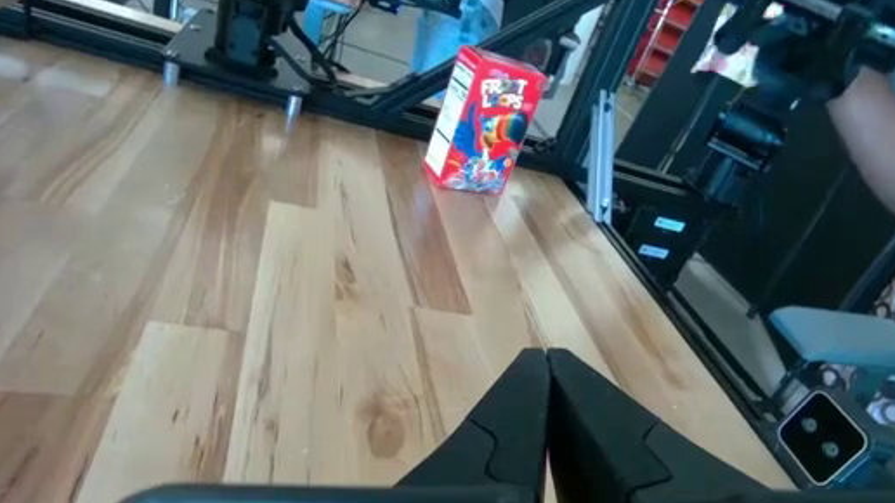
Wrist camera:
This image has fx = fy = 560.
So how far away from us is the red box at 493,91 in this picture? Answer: ~48.2 cm
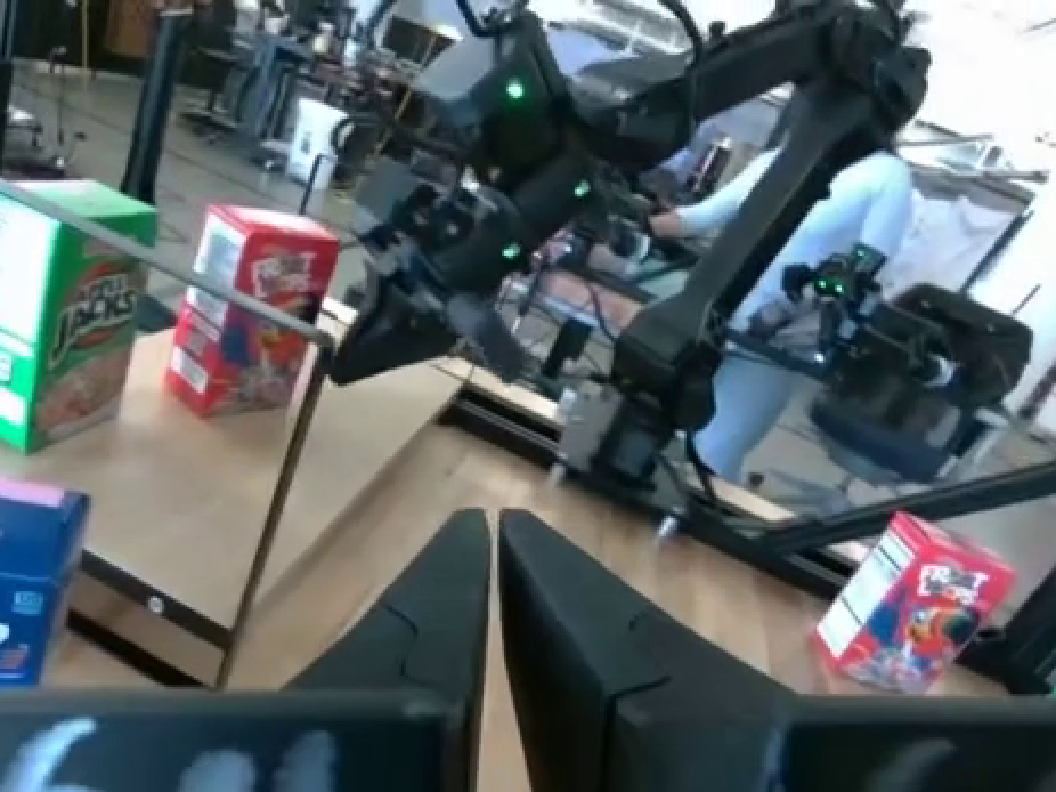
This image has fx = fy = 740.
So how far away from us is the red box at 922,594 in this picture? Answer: ~50.8 cm
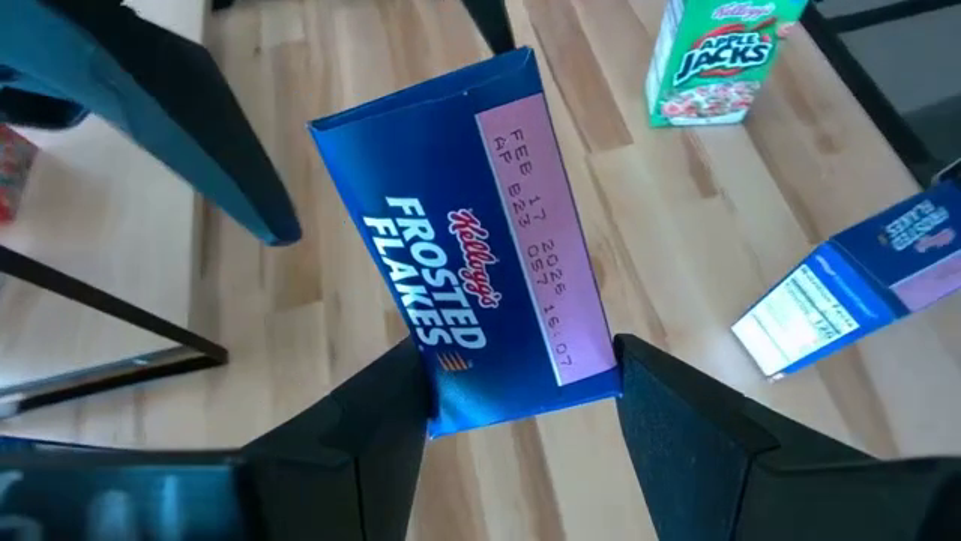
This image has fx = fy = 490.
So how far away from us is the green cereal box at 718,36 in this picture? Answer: ~31.6 cm
